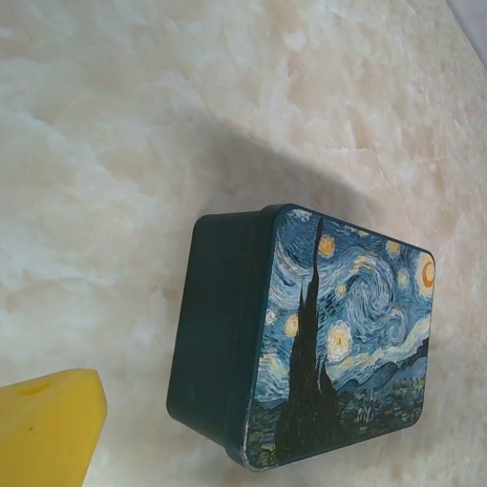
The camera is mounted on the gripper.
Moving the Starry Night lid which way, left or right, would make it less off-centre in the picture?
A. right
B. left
B

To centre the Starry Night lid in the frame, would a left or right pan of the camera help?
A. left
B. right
B

